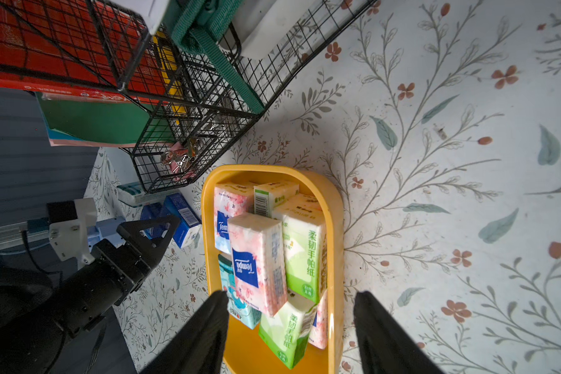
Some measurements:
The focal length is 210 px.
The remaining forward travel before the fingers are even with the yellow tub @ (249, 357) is 87 mm.
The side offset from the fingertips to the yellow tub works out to 58 mm left.
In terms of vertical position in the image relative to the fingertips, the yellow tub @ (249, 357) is further down.
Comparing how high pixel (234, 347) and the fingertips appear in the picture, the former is lower.
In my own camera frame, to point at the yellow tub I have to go down.
